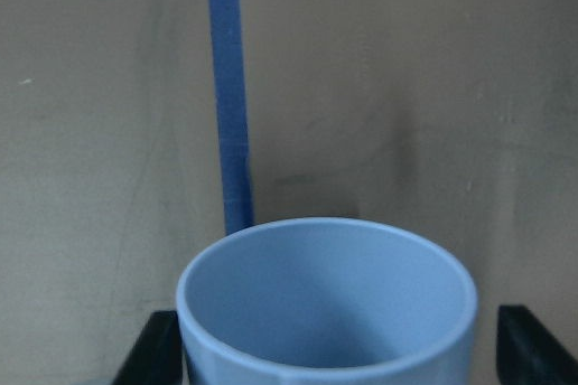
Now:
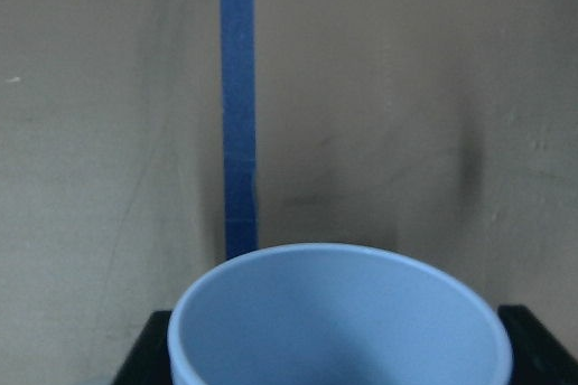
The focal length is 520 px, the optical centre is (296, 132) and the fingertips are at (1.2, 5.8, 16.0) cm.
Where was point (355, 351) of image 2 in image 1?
[348, 313]
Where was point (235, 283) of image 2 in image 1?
[236, 255]
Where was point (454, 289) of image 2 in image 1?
[431, 252]
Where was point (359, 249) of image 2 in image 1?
[346, 221]
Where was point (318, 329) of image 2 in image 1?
[311, 295]
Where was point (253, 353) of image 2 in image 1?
[253, 317]
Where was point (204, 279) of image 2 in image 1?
[207, 251]
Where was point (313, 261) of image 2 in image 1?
[306, 234]
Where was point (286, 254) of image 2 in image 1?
[281, 229]
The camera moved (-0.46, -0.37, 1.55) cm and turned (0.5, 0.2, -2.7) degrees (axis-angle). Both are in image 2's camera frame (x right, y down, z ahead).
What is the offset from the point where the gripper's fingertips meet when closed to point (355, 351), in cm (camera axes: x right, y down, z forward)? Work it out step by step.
Same point in image 1: (348, 313)
Lens distortion: small
With the camera's turn undone = (348, 313) rotated by (-0.5, -0.2, 2.7) degrees = (338, 320)
Shift in y = 320 - 351 = -31 px
Pixels from centre = 320 - 132 = 188 px
Depth = (focal length * move down - pixels from centre * move ahead) / shift = (520 * (-0.37) - 188 * 1.55) / (-31) = (-192.4 - 291.4) / (-31) = -483.8 / (-31) = 15.6 cm
Right of the camera = (x - centre x) * depth / focal length = (355 - 296) * 15.6 / 520 = 1.8 cm
Down from the camera = (y - centre y) * depth / focal length = (351 - 132) * 15.6 / 520 = 6.6 cm
Offset = (right, down, depth) - fingertips = (1.8, 6.6, 15.6) - (1.2, 5.8, 16.0) = (0.6, 0.8, -0.4) cm
Between the fingers? yes
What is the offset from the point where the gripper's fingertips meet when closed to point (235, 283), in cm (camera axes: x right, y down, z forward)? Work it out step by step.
Same point in image 1: (236, 255)
Lens distortion: small
With the camera's turn undone = (236, 255) rotated by (-0.5, -0.2, 2.7) degrees = (228, 257)
Shift in y = 257 - 283 = -26 px
Pixels from centre = 257 - 132 = 125 px
Depth = (focal length * move down - pixels from centre * move ahead) / shift = (520 * (-0.37) - 125 * 1.55) / (-26) = (-192.4 - 193.75) / (-26) = -386.15 / (-26) = 14.9 cm
Right of the camera = (x - centre x) * depth / focal length = (235 - 296) * 14.9 / 520 = -1.7 cm
Down from the camera = (y - centre y) * depth / focal length = (283 - 132) * 14.9 / 520 = 4.3 cm
Offset = (right, down, depth) - fingertips = (-1.7, 4.3, 14.9) - (1.2, 5.8, 16.0) = (-2.9, -1.5, -1.1) cm
Between the fingers? maybe
